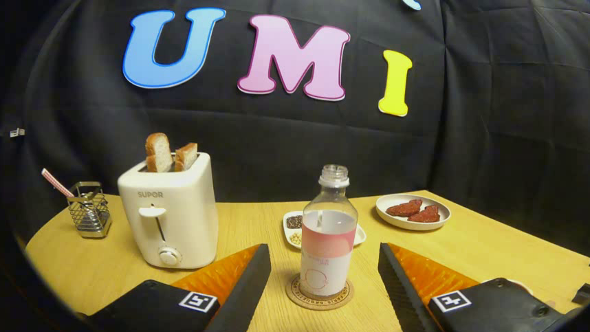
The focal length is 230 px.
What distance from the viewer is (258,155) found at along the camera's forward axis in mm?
655

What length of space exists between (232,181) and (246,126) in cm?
18.7

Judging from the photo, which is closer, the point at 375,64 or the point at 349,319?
the point at 349,319

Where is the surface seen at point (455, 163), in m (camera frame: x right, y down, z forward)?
(0.791, -0.008, 0.918)

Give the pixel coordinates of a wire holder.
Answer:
(88, 209)

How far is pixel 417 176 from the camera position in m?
0.972

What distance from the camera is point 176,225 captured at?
0.803 ft

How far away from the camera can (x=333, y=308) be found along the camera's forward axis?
0.742ft

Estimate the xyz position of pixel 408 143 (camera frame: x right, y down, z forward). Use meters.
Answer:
(0.495, -0.113, 0.893)

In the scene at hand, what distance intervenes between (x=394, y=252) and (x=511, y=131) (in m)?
1.062

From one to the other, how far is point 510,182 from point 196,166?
114.5 cm

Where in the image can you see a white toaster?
(168, 214)

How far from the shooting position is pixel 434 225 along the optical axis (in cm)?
43.6

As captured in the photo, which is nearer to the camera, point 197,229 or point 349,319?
point 349,319

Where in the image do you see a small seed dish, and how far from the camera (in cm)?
(296, 227), 44.3 cm

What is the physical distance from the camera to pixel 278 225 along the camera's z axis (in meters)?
0.460

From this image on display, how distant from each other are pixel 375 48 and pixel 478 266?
0.876 meters

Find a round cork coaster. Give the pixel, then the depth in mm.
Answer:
(320, 296), 245 mm

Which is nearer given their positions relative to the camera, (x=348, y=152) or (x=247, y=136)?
(x=247, y=136)

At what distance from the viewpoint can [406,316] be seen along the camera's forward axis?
0.073 metres

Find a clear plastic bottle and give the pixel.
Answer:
(329, 231)

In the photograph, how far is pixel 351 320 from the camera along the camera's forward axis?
204 millimetres
